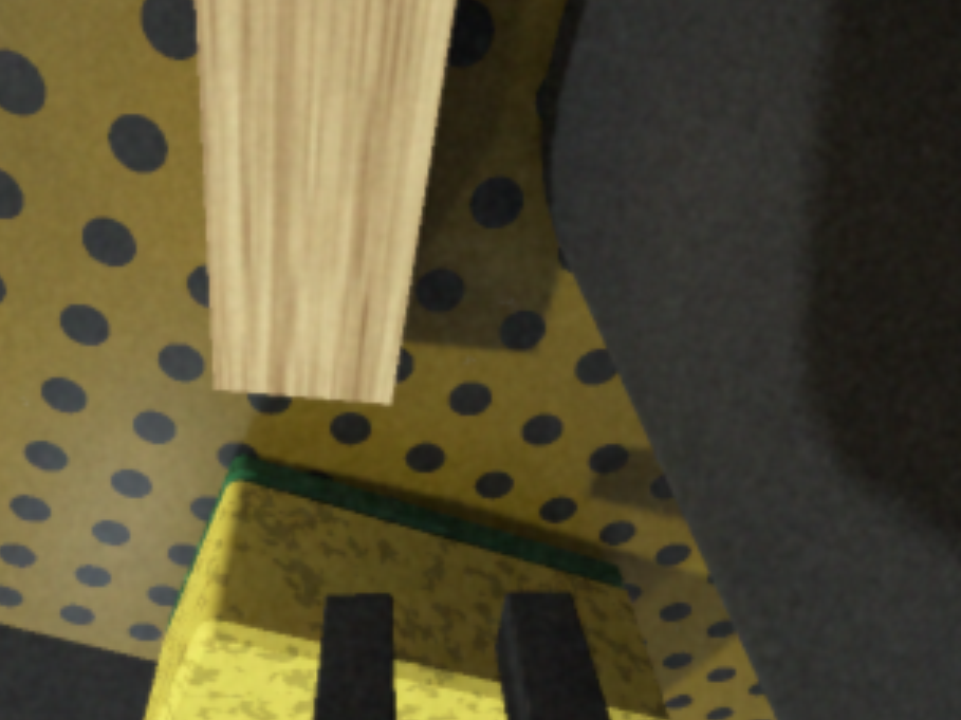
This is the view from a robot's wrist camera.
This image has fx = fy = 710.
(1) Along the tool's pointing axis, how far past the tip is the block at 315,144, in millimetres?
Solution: Approx. 22 millimetres.
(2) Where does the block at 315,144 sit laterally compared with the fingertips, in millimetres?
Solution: 15 millimetres to the left.
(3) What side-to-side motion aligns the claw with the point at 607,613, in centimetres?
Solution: 3.8 centimetres to the right, more or less.
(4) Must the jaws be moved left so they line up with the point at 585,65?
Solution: No
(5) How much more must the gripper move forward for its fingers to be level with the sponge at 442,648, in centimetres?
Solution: It's 1.2 centimetres.
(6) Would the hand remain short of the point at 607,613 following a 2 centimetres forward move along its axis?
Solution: Yes
